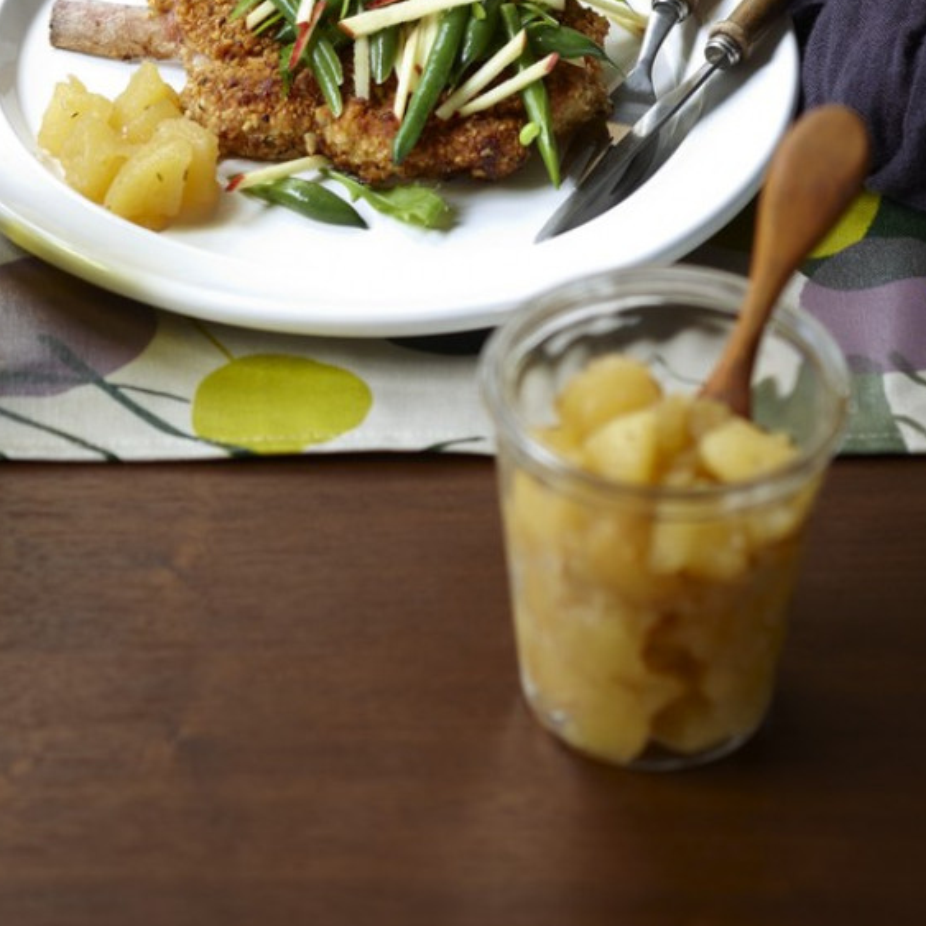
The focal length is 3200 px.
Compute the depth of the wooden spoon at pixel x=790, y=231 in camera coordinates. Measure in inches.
30.8 inches.

